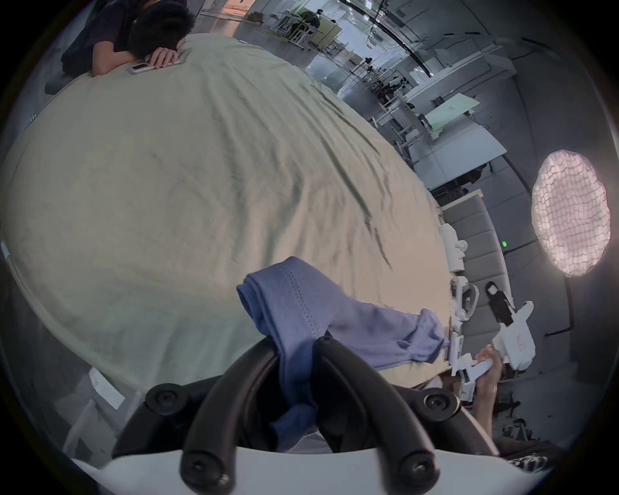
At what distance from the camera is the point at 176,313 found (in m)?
0.164

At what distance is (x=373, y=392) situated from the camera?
0.050 m

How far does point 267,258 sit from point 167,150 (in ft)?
0.782

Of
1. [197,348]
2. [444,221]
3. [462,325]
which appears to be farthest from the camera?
[444,221]

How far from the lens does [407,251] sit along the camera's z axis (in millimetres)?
547

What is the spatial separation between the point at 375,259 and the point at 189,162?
0.419m

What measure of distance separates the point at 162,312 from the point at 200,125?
1.022 feet

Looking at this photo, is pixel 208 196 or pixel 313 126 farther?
pixel 313 126

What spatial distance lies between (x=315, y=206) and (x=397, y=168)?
0.692 meters

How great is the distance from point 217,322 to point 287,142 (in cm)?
37.0

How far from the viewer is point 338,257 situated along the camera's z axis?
0.340 m

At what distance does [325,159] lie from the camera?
42.1 cm

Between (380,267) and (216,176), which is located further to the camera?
(380,267)

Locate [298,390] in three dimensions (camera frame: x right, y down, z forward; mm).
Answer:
(-6, 76, 79)

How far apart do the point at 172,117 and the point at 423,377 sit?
36.71 inches

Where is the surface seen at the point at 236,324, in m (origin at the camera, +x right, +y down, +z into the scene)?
(-0.090, 0.094, 0.203)

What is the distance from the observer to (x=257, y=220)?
0.264m

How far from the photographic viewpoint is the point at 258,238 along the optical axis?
0.842 feet

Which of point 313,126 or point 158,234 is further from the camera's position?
point 313,126

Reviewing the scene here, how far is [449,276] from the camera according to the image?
83.7 cm

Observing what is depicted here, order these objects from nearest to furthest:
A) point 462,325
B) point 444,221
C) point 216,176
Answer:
point 216,176
point 462,325
point 444,221

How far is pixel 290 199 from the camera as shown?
0.315 metres

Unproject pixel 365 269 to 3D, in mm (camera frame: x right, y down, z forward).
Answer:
(118, 46, 377)
